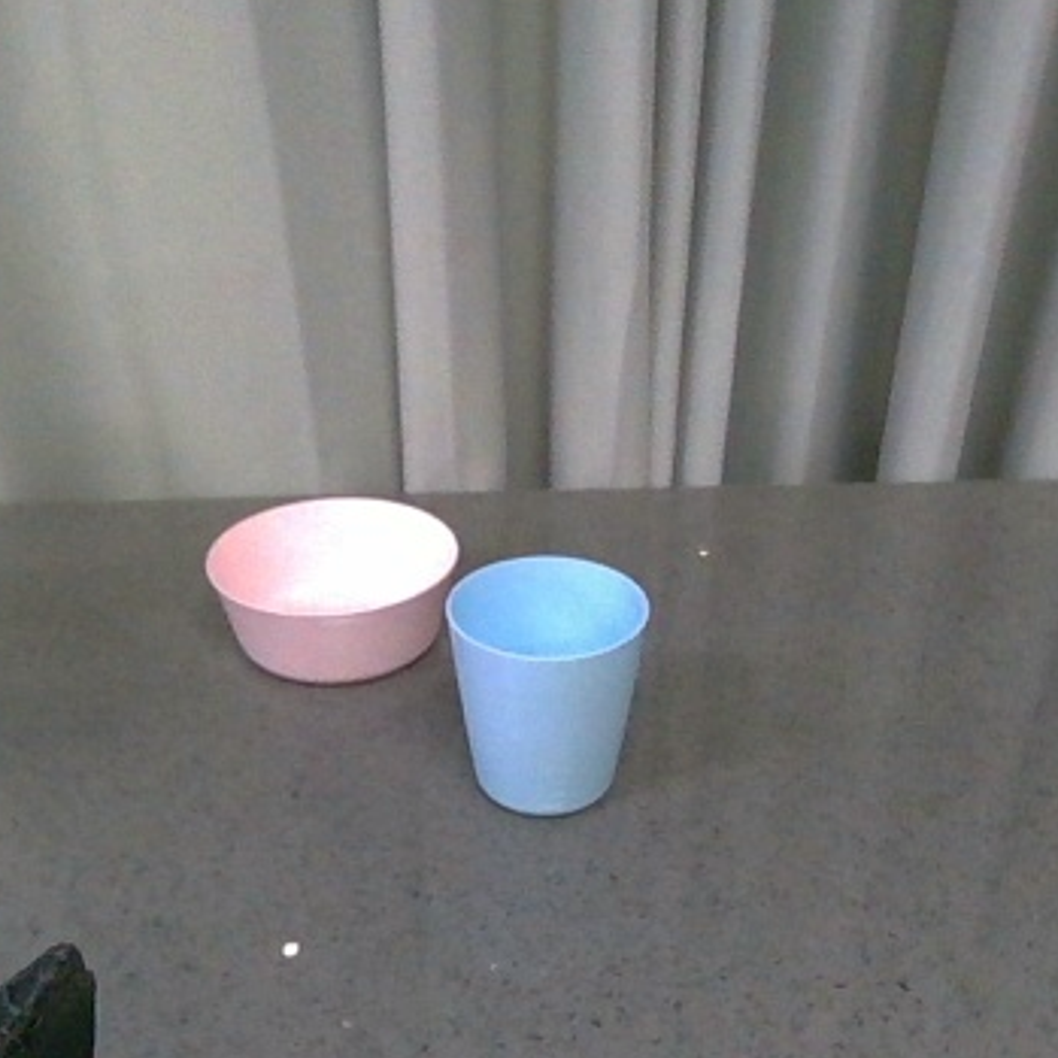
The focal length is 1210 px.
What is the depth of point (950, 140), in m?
0.649
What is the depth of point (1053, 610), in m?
0.620
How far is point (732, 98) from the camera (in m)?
0.611
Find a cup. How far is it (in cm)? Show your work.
Pixel: (544, 629)
Edges: (547, 556), (547, 813)
Apparent span = 813 − 556 = 257 px
Real span ≈ 10.5 cm
Distance = focal length × real span / apparent span = 1210 × 10.5 / 257 = 49.4 cm
